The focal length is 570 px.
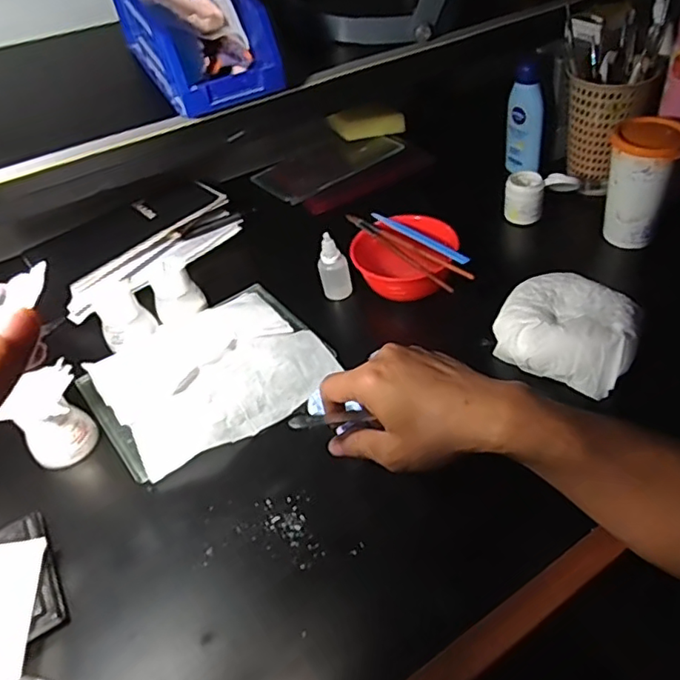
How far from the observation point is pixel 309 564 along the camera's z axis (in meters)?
0.424

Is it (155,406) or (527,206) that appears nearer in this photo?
(155,406)

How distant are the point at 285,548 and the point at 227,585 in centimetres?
4.5

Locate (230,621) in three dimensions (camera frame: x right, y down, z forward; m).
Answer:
(-0.071, 0.191, 0.406)

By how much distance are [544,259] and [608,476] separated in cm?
41.4

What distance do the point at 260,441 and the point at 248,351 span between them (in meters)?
0.094

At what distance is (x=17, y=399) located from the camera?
499 millimetres

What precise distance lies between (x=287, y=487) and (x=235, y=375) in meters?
0.125

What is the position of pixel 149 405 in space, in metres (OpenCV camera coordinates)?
(-0.162, 0.057, 0.531)

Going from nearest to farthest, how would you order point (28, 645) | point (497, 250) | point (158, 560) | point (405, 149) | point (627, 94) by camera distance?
point (28, 645)
point (158, 560)
point (627, 94)
point (497, 250)
point (405, 149)

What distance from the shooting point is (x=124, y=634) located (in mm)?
414

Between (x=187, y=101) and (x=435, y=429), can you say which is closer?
(x=435, y=429)

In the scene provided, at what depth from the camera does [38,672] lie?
0.404 meters

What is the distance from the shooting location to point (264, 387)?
534mm

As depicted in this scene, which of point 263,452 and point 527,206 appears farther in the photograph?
point 527,206

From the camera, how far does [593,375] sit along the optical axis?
1.530 feet

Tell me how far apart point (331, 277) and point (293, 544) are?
281 mm

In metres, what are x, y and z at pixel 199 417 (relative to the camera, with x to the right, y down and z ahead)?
(-0.118, 0.067, 0.520)

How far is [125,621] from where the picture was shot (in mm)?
421

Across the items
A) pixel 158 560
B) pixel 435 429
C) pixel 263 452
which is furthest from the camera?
pixel 263 452

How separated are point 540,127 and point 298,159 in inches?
13.39

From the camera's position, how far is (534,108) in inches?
26.35

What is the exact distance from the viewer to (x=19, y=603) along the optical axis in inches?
16.46
